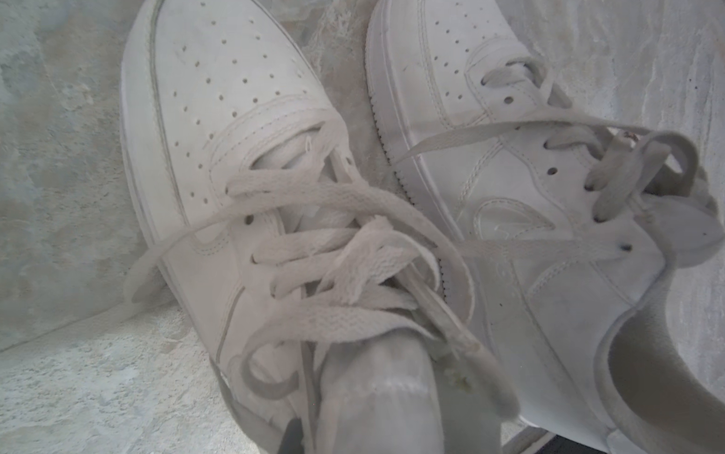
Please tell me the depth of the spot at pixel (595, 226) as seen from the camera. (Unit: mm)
135 mm.
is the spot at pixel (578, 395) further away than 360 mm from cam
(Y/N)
N.
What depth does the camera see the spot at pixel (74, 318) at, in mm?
126 mm.
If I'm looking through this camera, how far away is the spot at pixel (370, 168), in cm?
21 cm.
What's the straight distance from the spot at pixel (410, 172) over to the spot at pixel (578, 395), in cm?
13 cm.
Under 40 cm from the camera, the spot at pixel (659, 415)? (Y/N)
Y.
